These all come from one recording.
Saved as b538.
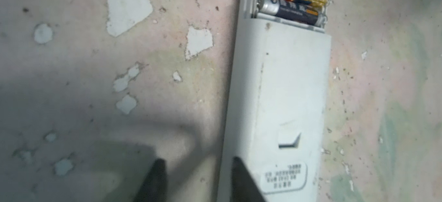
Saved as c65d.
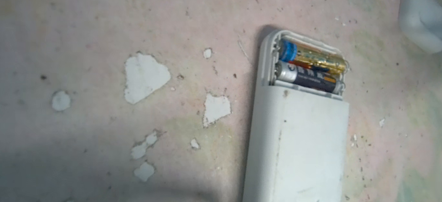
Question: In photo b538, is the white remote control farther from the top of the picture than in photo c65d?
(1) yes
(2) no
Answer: (2)

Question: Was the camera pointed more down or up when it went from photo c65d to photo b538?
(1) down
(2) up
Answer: (1)

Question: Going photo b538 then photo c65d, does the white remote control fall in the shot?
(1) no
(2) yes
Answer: (2)

